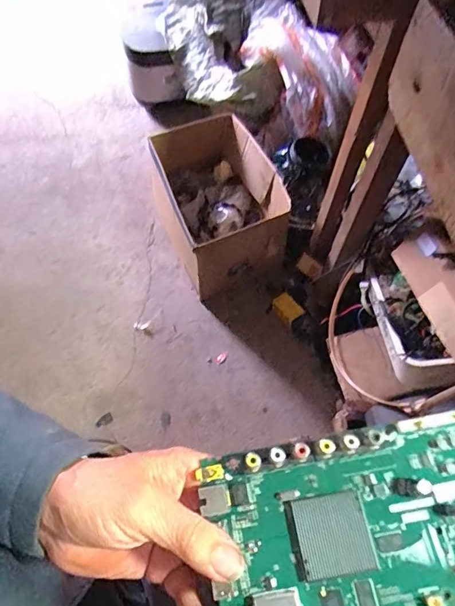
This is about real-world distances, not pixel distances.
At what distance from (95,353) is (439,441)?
3.047 ft

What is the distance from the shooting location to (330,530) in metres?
0.238

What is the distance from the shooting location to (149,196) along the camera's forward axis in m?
1.301

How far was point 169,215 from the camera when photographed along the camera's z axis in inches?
49.35

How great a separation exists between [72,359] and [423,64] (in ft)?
3.032

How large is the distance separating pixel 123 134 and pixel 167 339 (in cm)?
82.2

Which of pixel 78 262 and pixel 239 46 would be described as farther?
pixel 239 46

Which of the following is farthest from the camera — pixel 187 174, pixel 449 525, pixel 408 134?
pixel 187 174

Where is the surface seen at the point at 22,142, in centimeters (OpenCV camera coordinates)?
(-68.6, -53.7, 142.6)

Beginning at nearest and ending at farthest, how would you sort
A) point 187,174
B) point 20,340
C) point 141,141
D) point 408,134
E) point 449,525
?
point 449,525
point 408,134
point 20,340
point 187,174
point 141,141

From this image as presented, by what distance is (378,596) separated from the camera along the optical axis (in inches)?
8.83

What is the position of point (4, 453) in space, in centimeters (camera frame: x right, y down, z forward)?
(-13.7, 9.3, 26.2)

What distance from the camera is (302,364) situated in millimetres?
1067

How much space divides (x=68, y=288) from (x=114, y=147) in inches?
22.54

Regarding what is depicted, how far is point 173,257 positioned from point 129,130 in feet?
2.005

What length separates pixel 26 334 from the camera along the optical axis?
107.0cm

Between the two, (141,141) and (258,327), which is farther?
(141,141)

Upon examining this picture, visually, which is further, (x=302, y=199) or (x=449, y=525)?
(x=302, y=199)

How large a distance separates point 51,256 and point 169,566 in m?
1.070

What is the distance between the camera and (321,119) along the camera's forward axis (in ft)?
3.962

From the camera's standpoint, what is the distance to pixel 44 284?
3.750ft

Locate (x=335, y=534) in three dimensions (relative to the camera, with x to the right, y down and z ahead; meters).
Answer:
(0.060, 0.129, 0.237)

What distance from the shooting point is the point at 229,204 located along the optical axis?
1128mm
